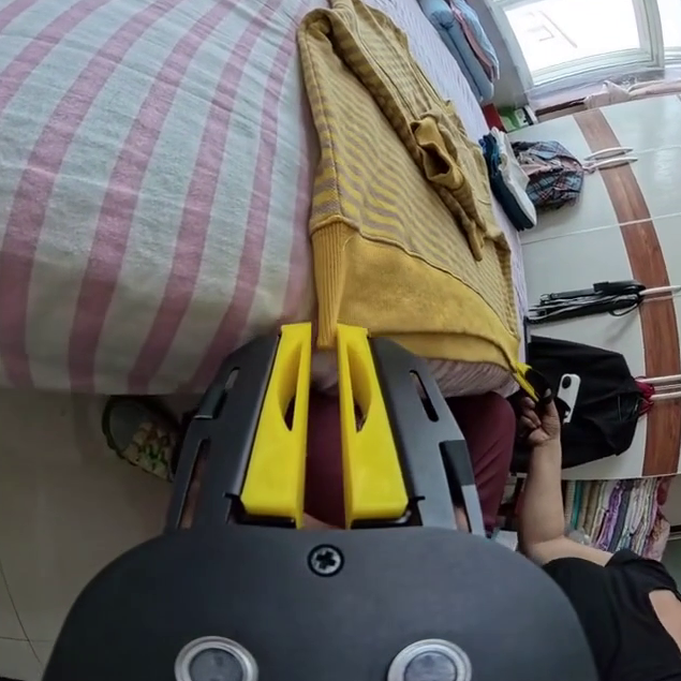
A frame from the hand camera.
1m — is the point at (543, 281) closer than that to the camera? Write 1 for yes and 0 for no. 0
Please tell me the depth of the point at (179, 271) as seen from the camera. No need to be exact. approx. 0.12m
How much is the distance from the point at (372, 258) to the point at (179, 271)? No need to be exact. approx. 0.14m
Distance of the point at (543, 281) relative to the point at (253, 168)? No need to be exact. approx. 1.95m
